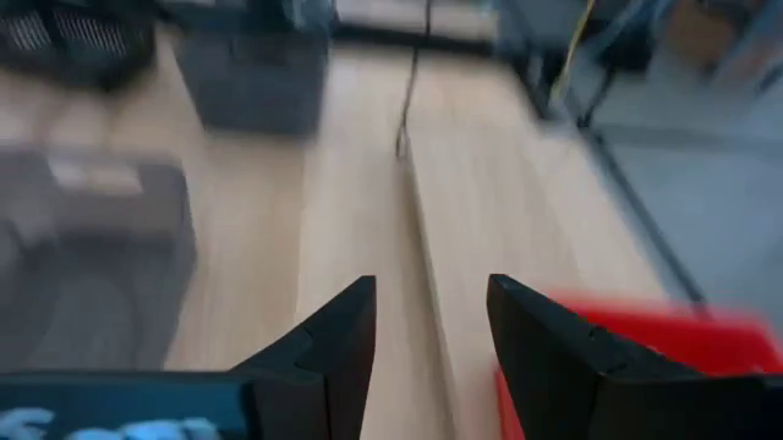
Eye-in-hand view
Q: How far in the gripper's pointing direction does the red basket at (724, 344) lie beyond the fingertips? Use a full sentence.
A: To be level with the red basket, the gripper must still advance 0.094 m.
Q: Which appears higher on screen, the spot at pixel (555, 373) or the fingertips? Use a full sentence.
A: In the picture, the fingertips appear higher than the spot at pixel (555, 373).
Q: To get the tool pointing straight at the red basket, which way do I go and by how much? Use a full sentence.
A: In the plane at right angles to the fingers, the tool must move to align with the red basket by 0.182 m to the right and 0.091 m down.
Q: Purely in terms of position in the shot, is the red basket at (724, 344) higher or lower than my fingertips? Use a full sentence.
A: In the shot, the red basket at (724, 344) appears lower than the fingertips.
